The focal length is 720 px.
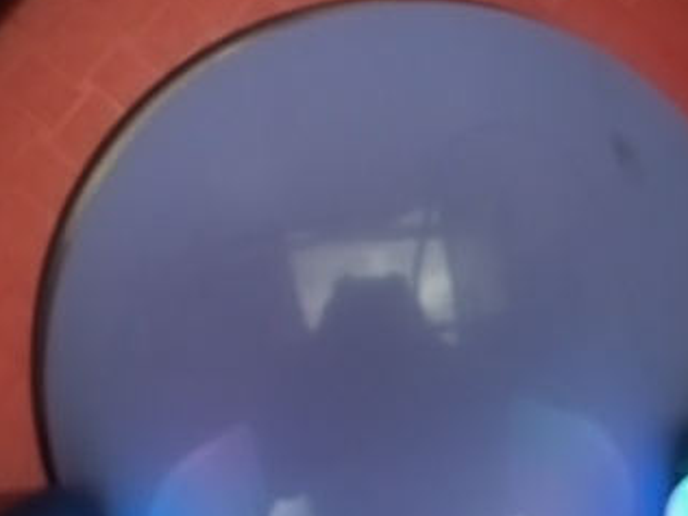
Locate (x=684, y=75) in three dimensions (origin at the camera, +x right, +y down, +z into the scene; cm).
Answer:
(5.0, -2.7, 10.2)

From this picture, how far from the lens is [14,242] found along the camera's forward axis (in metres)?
0.09

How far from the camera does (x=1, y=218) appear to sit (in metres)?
0.09

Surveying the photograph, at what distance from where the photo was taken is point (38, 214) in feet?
0.31

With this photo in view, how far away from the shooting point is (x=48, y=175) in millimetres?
95

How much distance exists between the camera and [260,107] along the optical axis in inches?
2.62

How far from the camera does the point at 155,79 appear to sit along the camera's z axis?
9.6cm

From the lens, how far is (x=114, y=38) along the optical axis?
0.10 metres

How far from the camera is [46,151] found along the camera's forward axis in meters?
0.10

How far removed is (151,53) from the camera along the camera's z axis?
96mm
